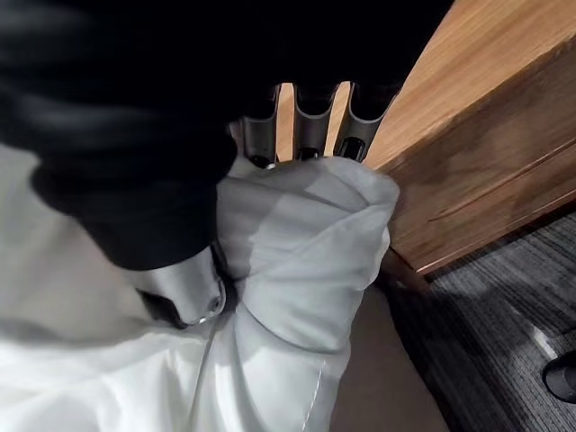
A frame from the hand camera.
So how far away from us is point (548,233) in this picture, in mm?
511 millimeters.
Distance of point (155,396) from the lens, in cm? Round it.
Somewhere near 10 centimeters.
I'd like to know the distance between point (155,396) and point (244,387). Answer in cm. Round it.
3 centimeters
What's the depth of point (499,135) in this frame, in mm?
About 278 millimeters from the camera.
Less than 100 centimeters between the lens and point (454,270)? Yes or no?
Yes
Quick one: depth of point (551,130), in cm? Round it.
About 29 centimeters.
